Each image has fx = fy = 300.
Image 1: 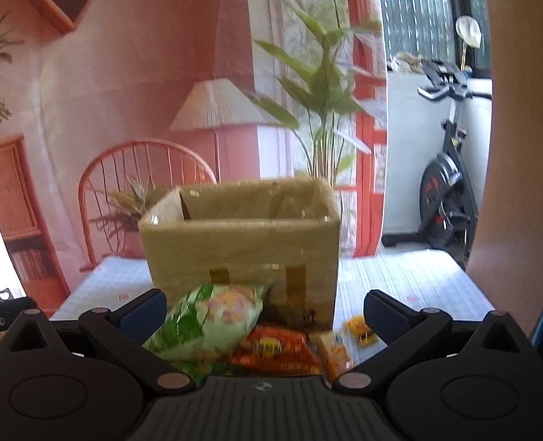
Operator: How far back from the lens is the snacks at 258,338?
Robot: around 38.9 centimetres
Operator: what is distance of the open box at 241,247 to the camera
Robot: around 42.9 centimetres
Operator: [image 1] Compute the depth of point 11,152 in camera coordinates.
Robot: around 62.4 centimetres
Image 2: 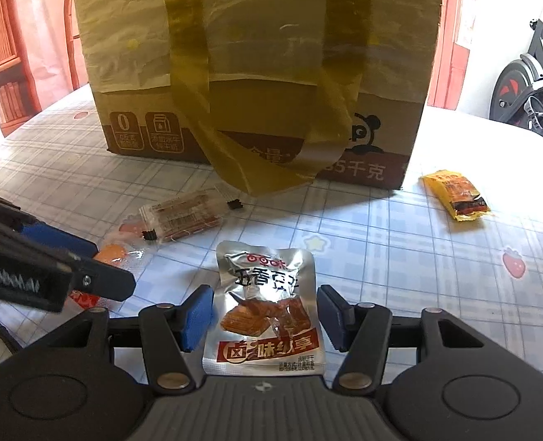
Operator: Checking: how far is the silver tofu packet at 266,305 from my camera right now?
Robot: around 14.3 centimetres
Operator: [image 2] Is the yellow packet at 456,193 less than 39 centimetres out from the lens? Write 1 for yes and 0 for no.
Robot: 1
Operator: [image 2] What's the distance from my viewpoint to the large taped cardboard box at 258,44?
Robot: around 18.6 centimetres
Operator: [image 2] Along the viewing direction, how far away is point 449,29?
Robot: around 48.4 centimetres
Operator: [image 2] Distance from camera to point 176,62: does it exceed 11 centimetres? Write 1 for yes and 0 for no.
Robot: 1
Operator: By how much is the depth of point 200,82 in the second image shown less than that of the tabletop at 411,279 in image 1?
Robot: 42.2 centimetres
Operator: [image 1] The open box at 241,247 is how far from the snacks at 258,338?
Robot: around 12.7 centimetres
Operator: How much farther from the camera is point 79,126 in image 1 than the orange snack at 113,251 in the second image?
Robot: 46.5 centimetres
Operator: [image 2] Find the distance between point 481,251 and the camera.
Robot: around 19.4 centimetres
